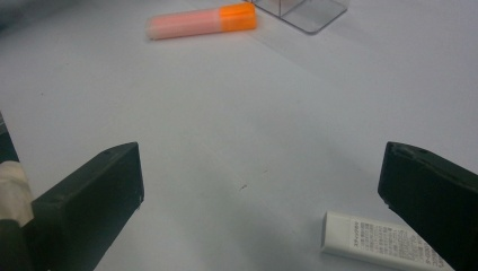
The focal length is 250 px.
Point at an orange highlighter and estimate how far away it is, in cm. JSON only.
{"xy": [229, 18], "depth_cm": 24.2}
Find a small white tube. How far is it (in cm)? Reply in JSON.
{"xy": [372, 241], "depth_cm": 12.2}
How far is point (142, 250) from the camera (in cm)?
15.3
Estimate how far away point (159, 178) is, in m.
0.177
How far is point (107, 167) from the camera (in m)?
0.069
